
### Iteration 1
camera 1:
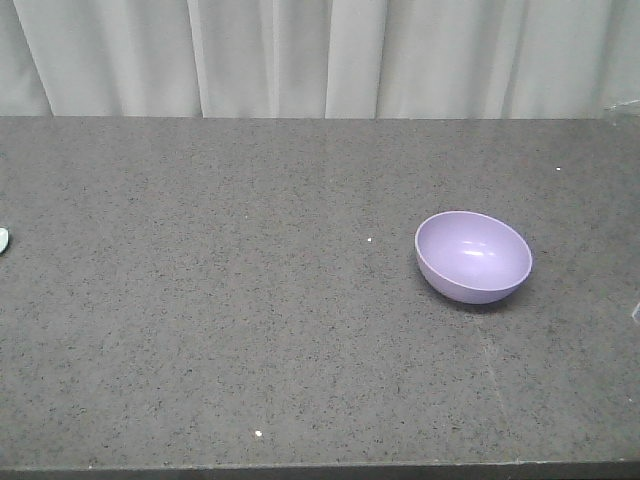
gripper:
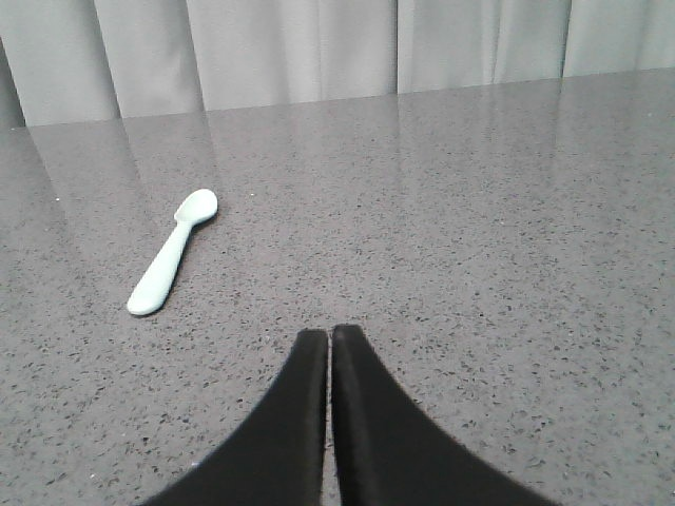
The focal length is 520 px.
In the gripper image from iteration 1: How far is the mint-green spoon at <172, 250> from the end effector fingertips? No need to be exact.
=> About 26 centimetres.

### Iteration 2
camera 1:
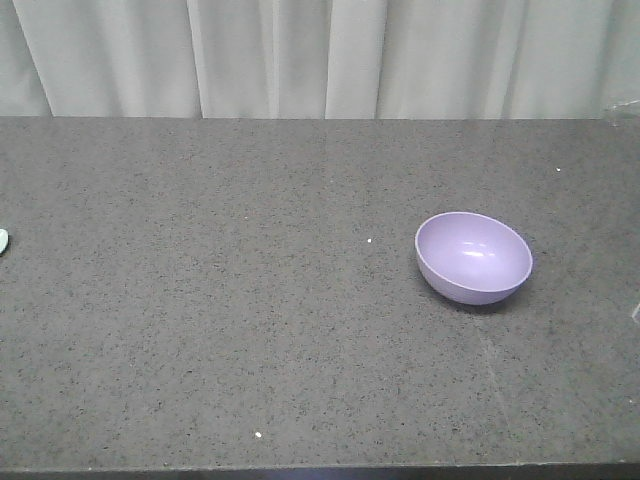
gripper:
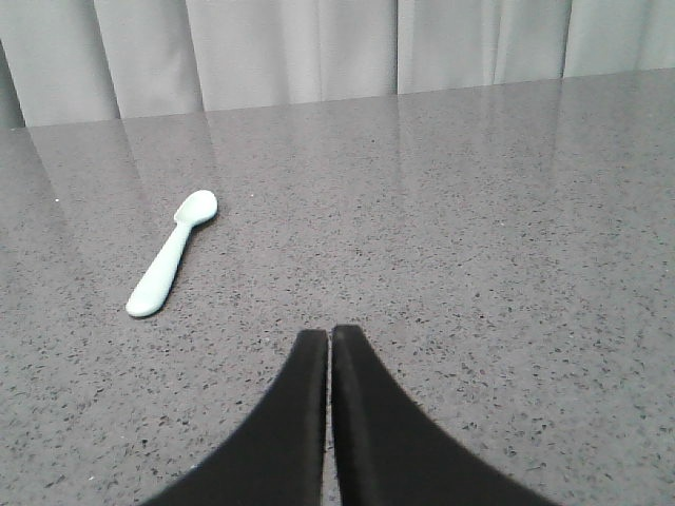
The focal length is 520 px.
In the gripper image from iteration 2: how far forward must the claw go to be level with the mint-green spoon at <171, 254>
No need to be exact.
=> About 23 centimetres along the axis.
